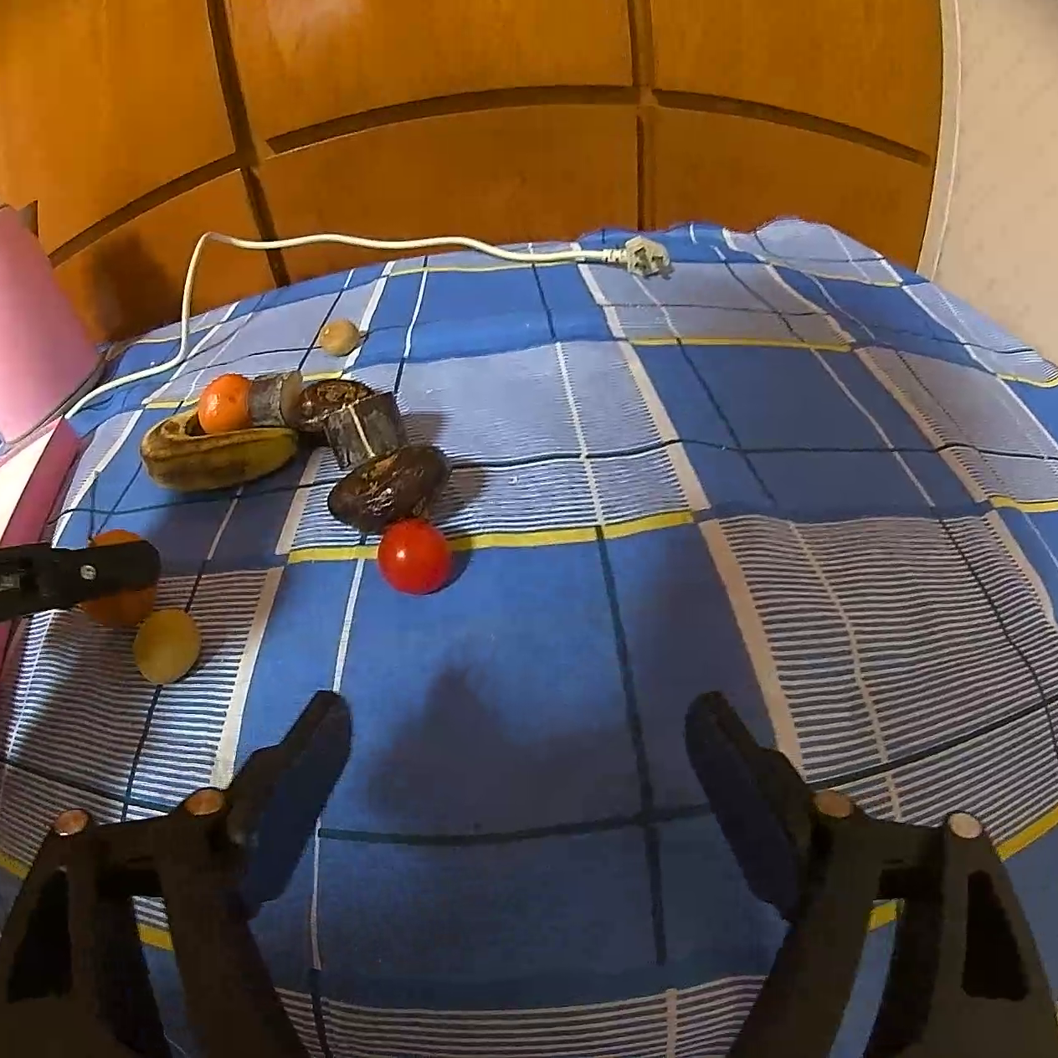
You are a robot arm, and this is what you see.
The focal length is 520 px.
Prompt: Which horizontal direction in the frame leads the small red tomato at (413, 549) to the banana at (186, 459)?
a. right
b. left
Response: b.

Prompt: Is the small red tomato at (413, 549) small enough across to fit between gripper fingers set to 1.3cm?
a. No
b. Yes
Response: a.

